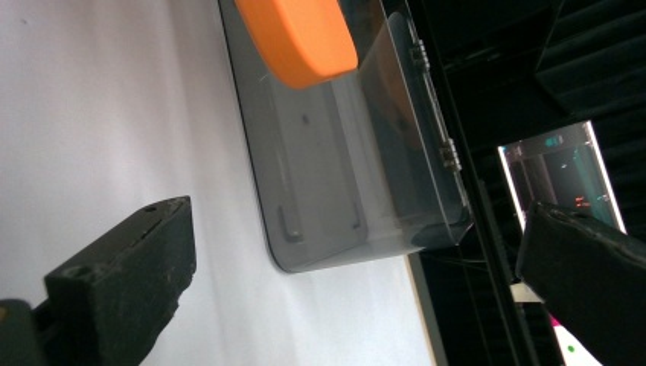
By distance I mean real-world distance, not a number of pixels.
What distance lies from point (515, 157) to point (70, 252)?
163.0 cm

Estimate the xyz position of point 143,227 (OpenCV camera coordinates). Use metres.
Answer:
(-0.037, 0.009, 0.068)

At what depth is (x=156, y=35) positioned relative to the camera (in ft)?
0.529

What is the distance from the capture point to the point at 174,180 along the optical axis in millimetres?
147

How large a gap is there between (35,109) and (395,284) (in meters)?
0.334

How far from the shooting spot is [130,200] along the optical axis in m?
0.127

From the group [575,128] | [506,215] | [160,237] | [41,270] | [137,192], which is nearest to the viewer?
[160,237]

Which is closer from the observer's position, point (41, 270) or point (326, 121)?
point (41, 270)

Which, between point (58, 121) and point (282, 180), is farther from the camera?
point (282, 180)

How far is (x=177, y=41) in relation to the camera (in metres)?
0.172

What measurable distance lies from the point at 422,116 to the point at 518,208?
1.378 meters

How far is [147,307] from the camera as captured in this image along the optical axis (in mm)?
66

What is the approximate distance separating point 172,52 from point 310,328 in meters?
0.174

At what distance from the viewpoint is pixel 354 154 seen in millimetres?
168

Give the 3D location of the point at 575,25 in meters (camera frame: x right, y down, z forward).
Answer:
(1.287, -0.805, 1.678)

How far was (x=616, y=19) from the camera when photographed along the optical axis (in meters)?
1.620

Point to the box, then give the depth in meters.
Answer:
(343, 183), 0.171 meters

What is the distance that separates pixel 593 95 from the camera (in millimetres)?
1666

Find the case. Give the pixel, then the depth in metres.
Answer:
[300, 35], 0.085 metres
